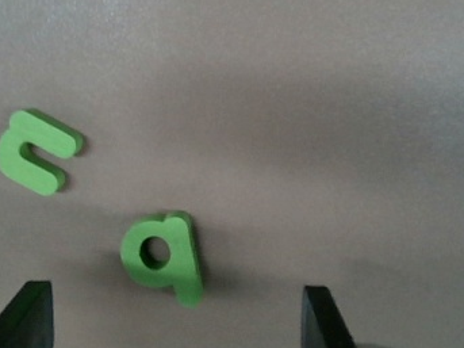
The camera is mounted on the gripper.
<question>Suppose you drive the end effector forward by 33 millimeters. Would you still come up short of the small green letter near (x=176, y=272)? Return a boolean.</question>
<answer>False</answer>
<question>I'd like to know the vertical offset, gripper frame, from my fingers' line to the small green letter near (x=176, y=272).</question>
<answer>9 millimeters up.</answer>
<question>How far do the fingertips need to slide left or right to match up with the small green letter near (x=176, y=272)?</question>
<answer>1 millimeter to the left.</answer>
